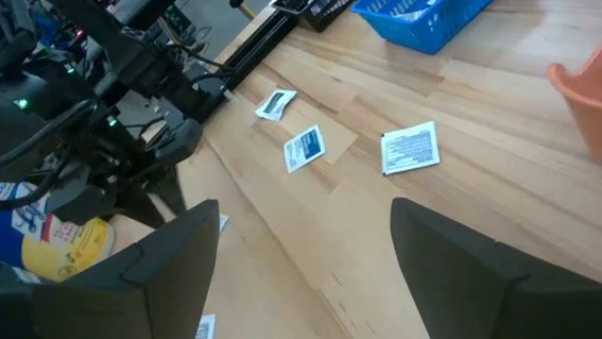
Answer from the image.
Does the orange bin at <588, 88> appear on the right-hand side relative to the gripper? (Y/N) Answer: Y.
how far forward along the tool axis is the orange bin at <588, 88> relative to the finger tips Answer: The orange bin at <588, 88>: 11.6 cm.
